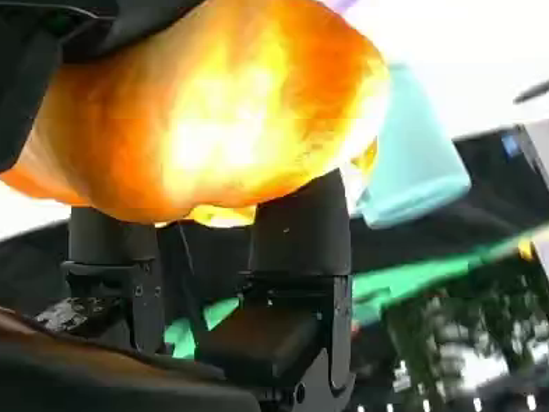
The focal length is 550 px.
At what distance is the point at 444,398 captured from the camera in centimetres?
365.3

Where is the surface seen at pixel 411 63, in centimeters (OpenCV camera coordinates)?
(9.8, -10.1, 40.2)

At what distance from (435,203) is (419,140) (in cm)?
6.2

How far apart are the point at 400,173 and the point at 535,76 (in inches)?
9.47

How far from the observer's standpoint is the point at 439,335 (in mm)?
3568

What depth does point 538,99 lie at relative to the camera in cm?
59.1

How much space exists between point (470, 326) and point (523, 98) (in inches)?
128.04

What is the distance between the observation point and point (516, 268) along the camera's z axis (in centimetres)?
349.2

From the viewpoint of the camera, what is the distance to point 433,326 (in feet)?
11.76

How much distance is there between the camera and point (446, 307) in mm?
3598

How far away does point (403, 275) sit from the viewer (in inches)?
36.89

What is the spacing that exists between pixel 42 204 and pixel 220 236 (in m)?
0.40

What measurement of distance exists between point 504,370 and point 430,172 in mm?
3562

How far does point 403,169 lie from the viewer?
14.25 inches

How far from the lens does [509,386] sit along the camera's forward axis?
11.285 feet

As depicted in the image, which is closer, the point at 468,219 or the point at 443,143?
the point at 443,143

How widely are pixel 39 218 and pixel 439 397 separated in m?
3.75

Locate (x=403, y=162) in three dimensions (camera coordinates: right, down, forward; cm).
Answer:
(8.4, -2.8, 36.4)

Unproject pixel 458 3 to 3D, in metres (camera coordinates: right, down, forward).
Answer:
(0.112, -0.122, 0.344)
